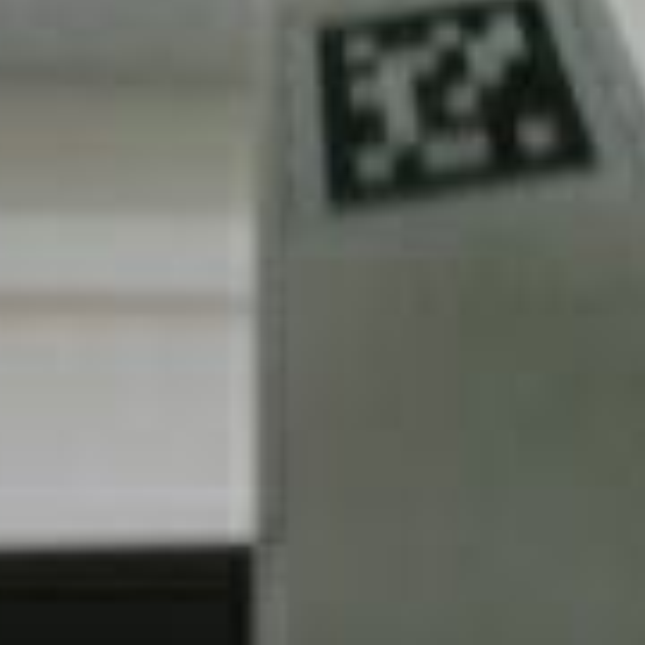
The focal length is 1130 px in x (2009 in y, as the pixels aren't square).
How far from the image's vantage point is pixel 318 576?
65 mm

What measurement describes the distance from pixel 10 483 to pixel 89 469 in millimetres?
11

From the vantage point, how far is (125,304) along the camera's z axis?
0.158 meters

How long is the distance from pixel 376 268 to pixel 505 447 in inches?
0.59

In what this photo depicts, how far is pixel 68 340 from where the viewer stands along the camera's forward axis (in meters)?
0.158

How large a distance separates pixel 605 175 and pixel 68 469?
98 millimetres

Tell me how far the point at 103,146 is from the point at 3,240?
0.017m

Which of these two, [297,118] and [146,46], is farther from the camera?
[146,46]

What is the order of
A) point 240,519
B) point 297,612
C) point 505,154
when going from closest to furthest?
point 297,612 → point 505,154 → point 240,519

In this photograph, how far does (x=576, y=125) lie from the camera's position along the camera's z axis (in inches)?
3.49

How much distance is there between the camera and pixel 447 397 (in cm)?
7.2

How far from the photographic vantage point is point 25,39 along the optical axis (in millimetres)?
171

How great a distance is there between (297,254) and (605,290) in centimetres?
2.2

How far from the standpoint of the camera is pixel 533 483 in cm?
6.7

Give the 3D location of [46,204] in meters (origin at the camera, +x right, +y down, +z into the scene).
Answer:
(-0.037, -0.009, 0.154)

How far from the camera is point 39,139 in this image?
6.41 inches

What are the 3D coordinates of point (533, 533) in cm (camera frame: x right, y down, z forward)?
(1.2, 0.7, 6.5)

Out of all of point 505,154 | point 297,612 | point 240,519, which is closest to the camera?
point 297,612

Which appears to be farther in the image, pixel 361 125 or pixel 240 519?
pixel 240 519

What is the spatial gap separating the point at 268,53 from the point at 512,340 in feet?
0.111

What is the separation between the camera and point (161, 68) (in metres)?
0.174

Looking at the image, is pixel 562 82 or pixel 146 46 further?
pixel 146 46

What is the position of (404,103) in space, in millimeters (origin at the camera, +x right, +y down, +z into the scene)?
(7, -10, 93)
